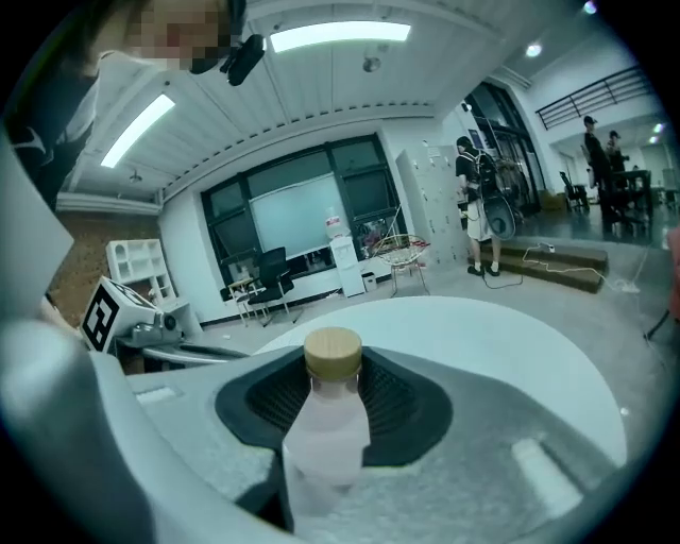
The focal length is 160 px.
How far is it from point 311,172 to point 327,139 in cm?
67.7

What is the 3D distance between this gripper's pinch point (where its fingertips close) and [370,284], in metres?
2.243

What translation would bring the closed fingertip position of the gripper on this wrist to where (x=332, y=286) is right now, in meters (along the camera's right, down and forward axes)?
(-0.068, 0.250, 2.490)

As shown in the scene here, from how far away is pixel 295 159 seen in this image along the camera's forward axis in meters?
2.632

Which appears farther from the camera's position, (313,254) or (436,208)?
(313,254)

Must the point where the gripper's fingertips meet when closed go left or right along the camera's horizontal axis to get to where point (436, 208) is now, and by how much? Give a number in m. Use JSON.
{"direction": "right", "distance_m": 1.429}

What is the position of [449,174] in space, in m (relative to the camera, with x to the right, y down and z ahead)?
(1.705, -1.400, 1.927)

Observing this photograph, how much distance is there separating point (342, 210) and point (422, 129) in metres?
2.217

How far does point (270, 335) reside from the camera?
184.3 centimetres

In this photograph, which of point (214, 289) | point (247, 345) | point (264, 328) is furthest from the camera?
point (214, 289)

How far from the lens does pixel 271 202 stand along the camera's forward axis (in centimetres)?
273.6

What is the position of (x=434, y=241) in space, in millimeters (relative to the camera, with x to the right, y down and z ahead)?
(1395, -373, 2085)

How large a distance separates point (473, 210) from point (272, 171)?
10.626ft

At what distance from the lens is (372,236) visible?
9.305 feet

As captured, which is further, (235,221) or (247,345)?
(235,221)

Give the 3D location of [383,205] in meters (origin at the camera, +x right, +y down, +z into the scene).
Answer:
(0.854, -1.147, 2.794)

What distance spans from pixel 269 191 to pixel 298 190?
0.552m

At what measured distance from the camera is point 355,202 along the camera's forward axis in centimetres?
275.4

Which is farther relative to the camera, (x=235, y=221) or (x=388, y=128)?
(x=235, y=221)

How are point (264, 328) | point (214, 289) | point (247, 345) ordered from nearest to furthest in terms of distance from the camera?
point (247, 345) < point (264, 328) < point (214, 289)

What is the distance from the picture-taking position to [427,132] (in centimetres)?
222.3

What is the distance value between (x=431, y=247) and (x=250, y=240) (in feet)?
10.178

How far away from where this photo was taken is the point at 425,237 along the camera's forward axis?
2198mm

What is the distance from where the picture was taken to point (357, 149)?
2.637 m

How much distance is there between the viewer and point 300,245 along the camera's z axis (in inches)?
113.16

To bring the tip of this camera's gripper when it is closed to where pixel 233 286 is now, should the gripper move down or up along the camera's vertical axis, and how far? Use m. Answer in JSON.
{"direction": "down", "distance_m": 0.226}

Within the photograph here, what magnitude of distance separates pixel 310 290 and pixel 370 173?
2346 millimetres
